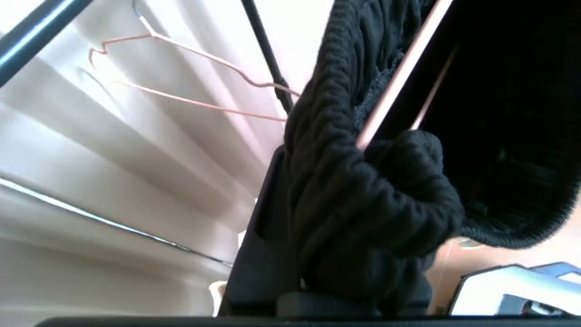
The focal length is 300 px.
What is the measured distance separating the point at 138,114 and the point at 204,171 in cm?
33.0

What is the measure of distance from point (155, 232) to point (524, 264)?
1.283m

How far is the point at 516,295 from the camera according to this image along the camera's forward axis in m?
0.855

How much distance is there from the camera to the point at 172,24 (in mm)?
700

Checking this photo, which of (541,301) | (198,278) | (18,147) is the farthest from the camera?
(198,278)

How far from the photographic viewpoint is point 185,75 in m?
0.788

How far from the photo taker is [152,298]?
3.090 feet

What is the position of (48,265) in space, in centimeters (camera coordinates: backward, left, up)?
(-64.0, 51.8, -22.2)

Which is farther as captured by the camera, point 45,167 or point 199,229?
point 199,229

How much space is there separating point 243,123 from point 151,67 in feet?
1.534

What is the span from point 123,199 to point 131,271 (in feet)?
0.849

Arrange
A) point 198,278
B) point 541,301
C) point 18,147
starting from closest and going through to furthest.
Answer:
point 18,147
point 541,301
point 198,278

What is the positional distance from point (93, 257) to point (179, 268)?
1.110 ft

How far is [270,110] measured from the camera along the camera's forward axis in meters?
1.209

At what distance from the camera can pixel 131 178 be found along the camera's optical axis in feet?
2.502

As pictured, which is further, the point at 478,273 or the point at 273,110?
the point at 273,110

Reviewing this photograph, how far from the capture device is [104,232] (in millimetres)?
712

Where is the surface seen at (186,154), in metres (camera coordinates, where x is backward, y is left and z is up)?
(-0.912, 0.310, 0.027)

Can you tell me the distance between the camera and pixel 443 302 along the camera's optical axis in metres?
1.096

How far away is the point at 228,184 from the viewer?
3.813 ft

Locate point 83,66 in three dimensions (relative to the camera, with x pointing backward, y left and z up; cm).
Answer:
(-56.7, 39.3, 18.6)

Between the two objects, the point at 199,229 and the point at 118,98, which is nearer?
the point at 118,98

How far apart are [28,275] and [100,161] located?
26.7 cm
